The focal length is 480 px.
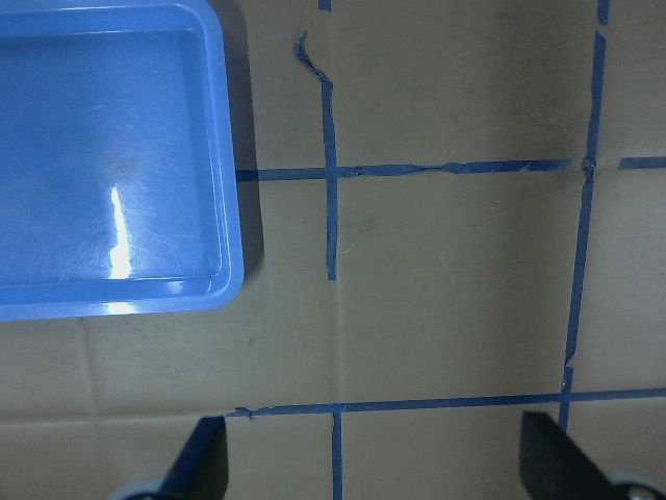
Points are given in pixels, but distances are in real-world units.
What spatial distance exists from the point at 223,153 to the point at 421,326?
0.813 ft

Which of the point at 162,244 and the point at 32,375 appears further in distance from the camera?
the point at 32,375

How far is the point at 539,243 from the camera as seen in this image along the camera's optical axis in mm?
459

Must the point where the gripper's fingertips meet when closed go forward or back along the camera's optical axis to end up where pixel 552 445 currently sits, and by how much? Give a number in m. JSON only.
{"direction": "back", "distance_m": 0.036}

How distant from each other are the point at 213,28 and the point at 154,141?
0.366ft

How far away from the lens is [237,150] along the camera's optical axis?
42.8 cm

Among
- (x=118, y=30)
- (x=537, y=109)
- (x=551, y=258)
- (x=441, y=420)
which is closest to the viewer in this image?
(x=118, y=30)

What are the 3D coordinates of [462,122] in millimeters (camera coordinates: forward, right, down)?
(428, 113, -113)

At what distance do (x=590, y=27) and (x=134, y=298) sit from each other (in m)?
0.463

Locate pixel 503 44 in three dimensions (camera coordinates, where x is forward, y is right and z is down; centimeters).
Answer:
(41.3, 14.4, -17.6)

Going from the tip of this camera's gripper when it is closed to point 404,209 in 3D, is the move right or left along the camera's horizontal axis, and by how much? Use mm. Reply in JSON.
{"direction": "right", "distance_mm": 52}

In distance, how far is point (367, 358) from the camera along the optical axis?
0.483 meters

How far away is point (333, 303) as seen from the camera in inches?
18.40

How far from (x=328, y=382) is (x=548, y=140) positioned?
1.020 ft

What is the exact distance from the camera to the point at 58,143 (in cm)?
42.3

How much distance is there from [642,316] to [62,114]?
0.576 m

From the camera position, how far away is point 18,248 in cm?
44.5

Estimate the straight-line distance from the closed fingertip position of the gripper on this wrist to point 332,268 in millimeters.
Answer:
301

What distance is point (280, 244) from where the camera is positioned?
45.1cm

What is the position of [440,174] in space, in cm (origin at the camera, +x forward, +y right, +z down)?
(43.9, 9.6, -6.9)

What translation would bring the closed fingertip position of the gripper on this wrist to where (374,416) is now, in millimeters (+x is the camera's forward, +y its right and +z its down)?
(340, 28, 114)

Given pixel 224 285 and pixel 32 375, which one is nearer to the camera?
pixel 224 285

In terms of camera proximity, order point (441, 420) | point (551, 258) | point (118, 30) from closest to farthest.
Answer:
point (118, 30) < point (551, 258) < point (441, 420)

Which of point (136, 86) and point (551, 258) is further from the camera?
point (551, 258)

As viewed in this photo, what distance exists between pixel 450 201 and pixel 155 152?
26.8 centimetres

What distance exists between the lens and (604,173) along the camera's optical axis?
444 millimetres

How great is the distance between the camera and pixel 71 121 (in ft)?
1.373
